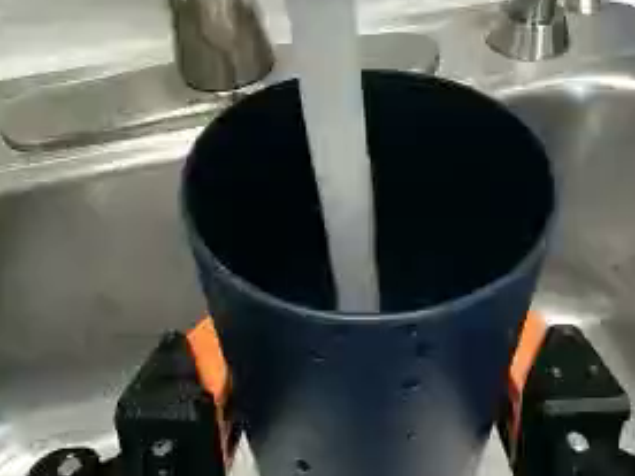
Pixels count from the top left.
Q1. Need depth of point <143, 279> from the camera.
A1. Approximately 0.357 m

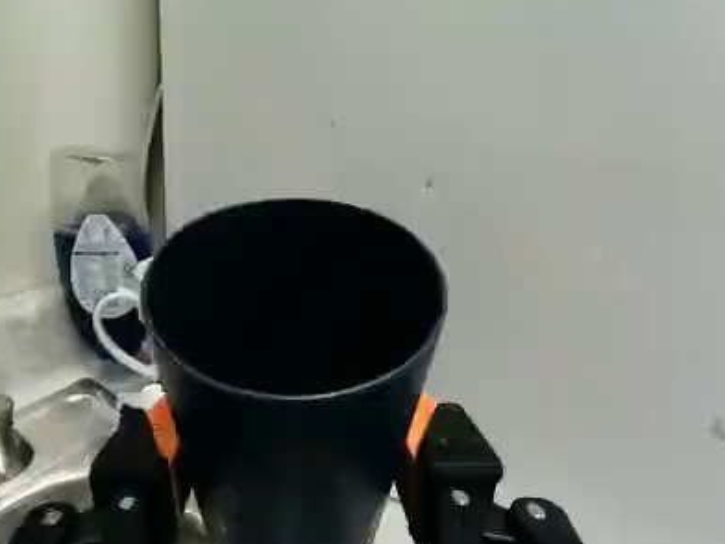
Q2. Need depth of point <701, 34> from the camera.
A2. Approximately 0.248 m

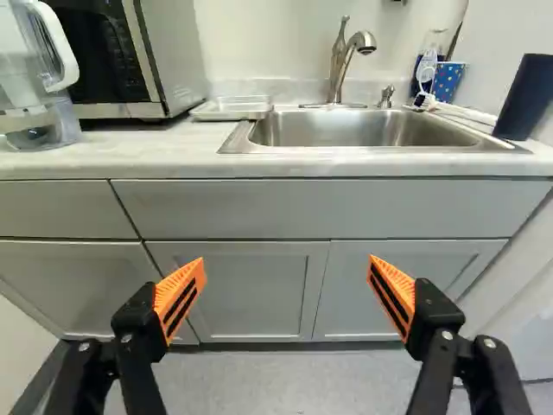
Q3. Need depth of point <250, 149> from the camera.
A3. Approximately 0.416 m

